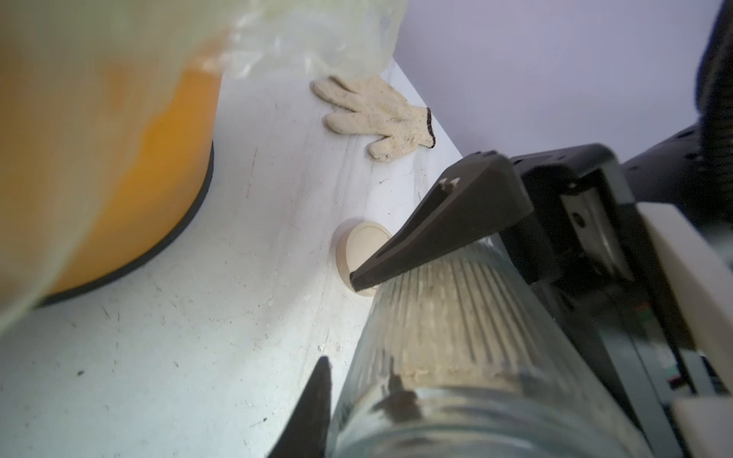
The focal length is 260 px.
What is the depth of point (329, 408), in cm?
7.8
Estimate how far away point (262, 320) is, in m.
0.228
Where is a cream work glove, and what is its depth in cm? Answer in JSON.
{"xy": [385, 115], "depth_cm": 39.5}
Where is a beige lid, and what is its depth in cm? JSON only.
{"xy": [365, 239], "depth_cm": 29.8}
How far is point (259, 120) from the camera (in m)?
0.278
